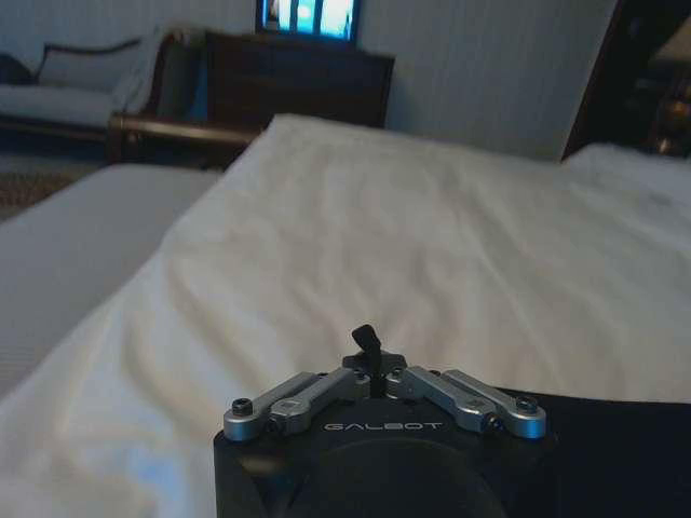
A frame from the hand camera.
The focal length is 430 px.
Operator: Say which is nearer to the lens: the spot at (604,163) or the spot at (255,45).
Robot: spot at (604,163)
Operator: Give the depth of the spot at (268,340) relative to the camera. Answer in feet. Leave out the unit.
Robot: 1.1
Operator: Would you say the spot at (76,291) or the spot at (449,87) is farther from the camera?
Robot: spot at (449,87)
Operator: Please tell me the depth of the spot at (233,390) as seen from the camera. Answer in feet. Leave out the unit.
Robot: 1.0
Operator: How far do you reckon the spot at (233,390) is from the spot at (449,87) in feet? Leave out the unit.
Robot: 10.9
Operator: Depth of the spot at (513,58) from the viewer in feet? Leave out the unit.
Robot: 10.2
